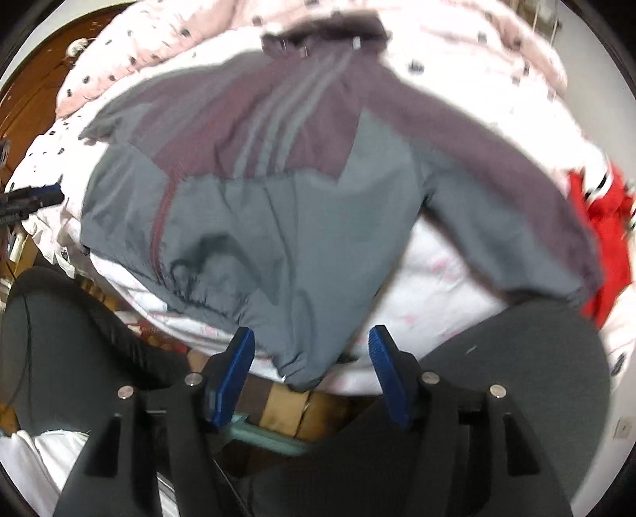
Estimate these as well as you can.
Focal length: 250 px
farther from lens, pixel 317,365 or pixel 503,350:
Pixel 317,365
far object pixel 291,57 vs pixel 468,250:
Pixel 291,57
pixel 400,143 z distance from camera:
16.2cm
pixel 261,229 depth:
17.4cm
